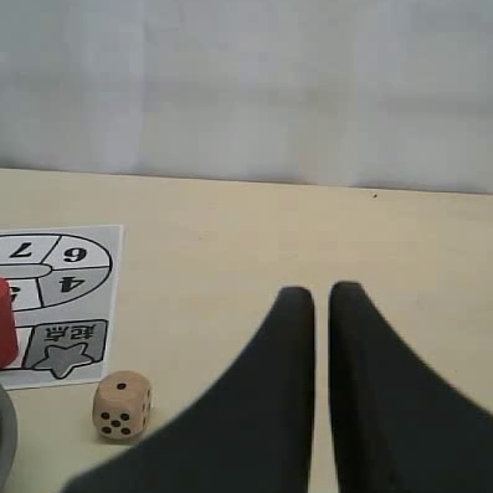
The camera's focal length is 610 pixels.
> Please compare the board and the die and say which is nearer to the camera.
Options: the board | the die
the die
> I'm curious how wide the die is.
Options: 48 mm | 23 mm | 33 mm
33 mm
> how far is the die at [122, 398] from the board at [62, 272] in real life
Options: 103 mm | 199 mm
199 mm
